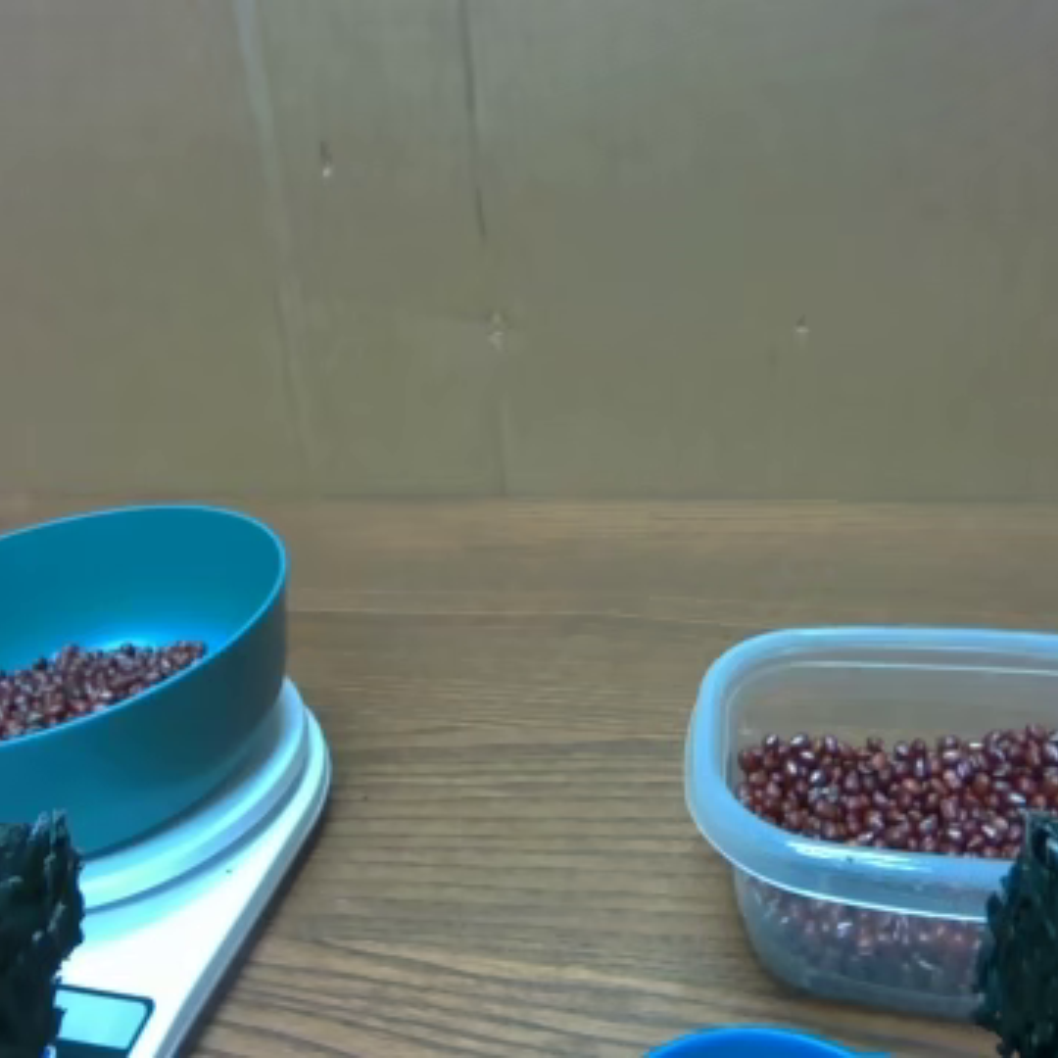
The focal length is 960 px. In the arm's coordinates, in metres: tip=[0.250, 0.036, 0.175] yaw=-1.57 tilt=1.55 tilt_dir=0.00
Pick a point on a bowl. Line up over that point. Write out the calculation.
Bowl: at (139, 574)
Spot straight below the gripper: below the image
Offset right in the image ≈ -0.188 m
Offset up in the image ≈ 0.290 m
Image right, in the arm's axes = (cos(yaw), sin(yaw)) = (cos(-1.57), sin(-1.57)) = (0.001, -1.000)
Image up, in the arm's axes = (-sin(yaw), cos(yaw)) = (1.000, 0.001)
Move = offset right × image right + offset up × image up = -0.188 × (0.001, -1.000) + 0.290 × (1.000, 0.001) = (0.290, 0.188) m
Target = tip + move = (0.250, 0.036) + (0.290, 0.188) = (0.540, 0.224) m
Length of the move = √(0.290² + 0.188²) = 0.346 m
Lined up before the move (within 0.02 m)? 0.346 ≥ 0.02, so no
